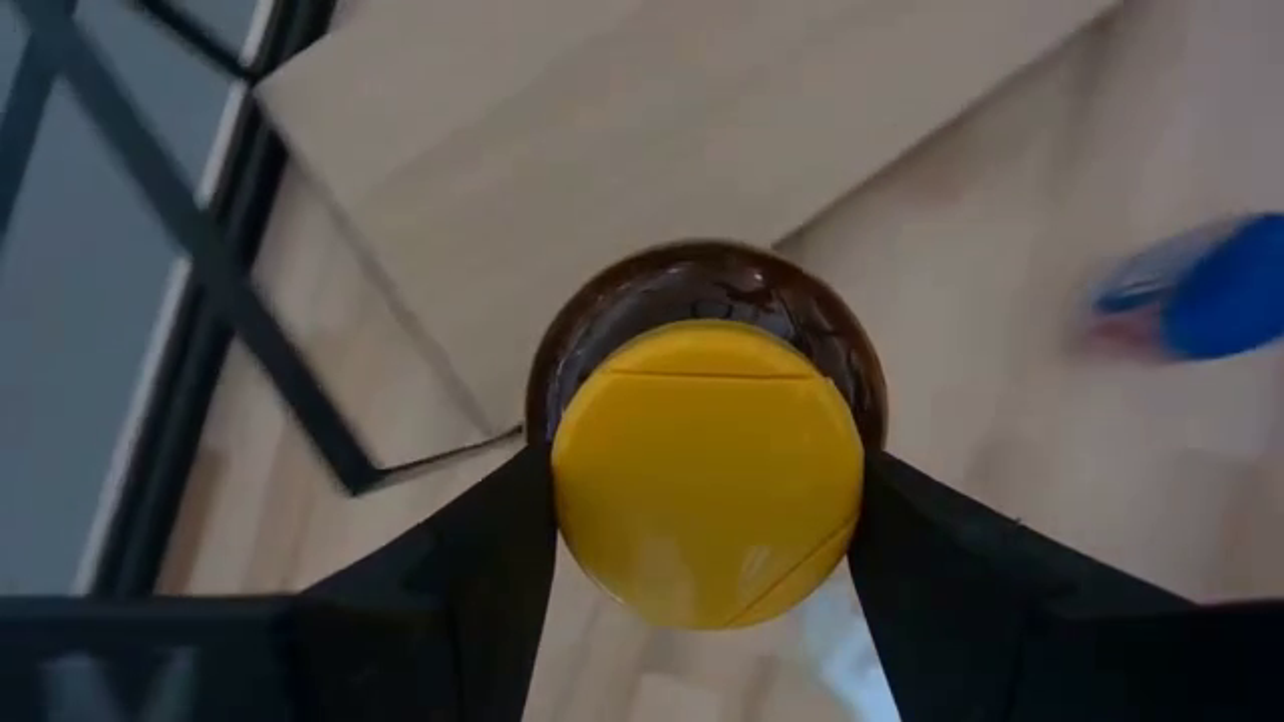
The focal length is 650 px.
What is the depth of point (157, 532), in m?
0.314
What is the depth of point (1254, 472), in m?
0.321
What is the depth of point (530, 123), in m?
0.284
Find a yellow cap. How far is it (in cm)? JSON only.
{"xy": [711, 452], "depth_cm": 8.8}
